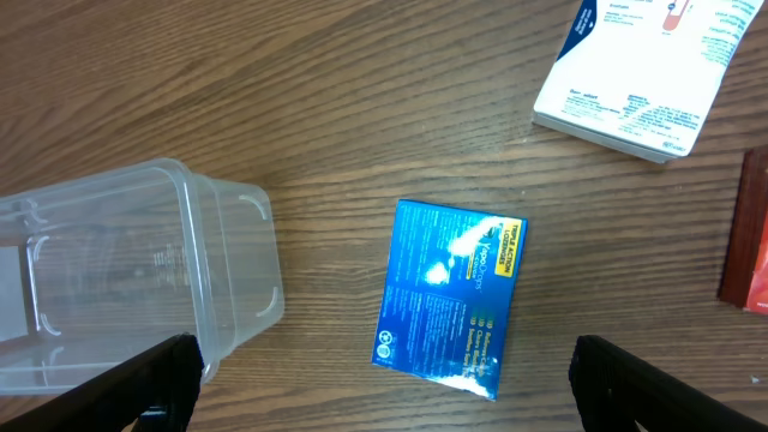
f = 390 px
How wide must the gripper open to fit around the blue box seen at (457,246)?
The blue box seen at (457,246): about 7.7 cm.
